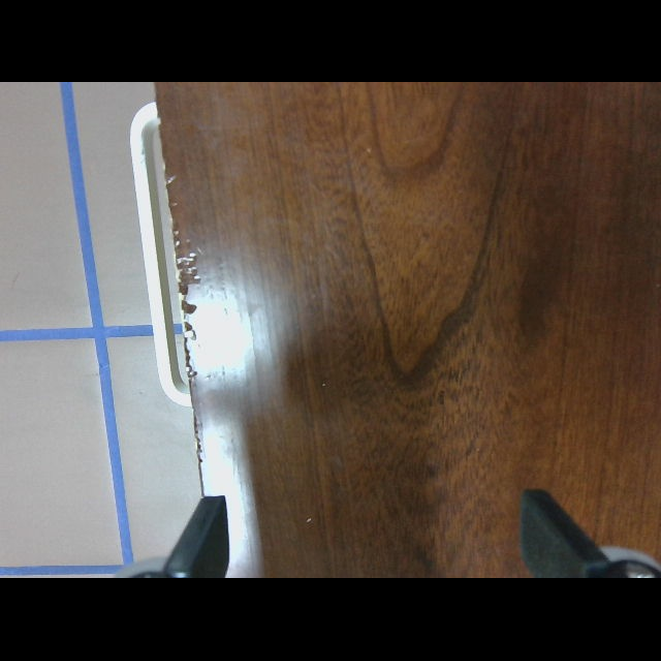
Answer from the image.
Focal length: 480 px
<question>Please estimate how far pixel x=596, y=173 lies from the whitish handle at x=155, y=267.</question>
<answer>247 mm</answer>
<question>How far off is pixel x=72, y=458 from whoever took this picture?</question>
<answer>453 mm</answer>
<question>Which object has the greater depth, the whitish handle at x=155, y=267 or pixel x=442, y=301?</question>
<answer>the whitish handle at x=155, y=267</answer>
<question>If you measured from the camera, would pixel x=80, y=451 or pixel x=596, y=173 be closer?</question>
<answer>pixel x=596, y=173</answer>
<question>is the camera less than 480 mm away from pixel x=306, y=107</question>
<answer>yes</answer>
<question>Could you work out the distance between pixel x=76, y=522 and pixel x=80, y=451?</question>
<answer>75 mm</answer>
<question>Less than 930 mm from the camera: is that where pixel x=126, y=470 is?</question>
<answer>yes</answer>
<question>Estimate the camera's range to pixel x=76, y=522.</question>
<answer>465 mm</answer>
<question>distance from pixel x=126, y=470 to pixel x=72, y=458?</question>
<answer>52 mm</answer>
